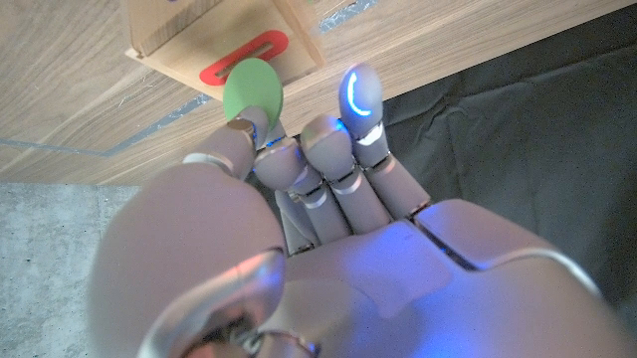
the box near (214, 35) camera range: 11.9 cm
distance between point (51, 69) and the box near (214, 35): 23.2 cm
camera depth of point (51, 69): 22.0 cm
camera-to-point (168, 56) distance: 12.4 cm
